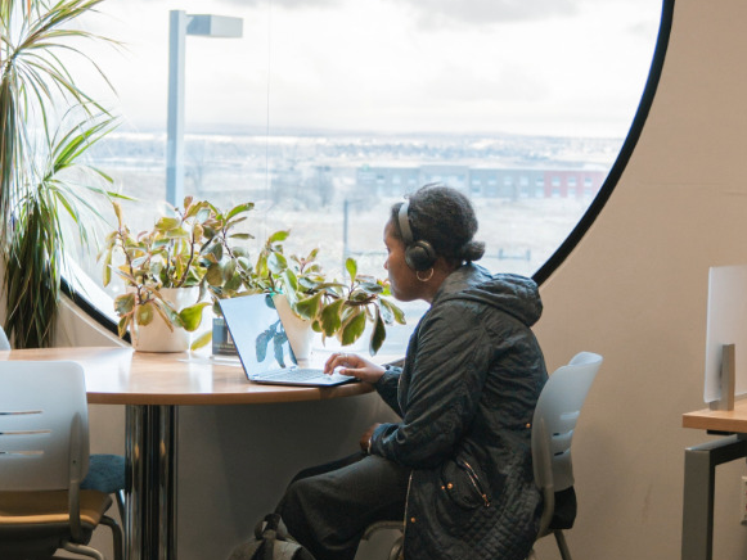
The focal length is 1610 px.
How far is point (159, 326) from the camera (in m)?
4.875
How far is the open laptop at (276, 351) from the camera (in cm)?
442.2
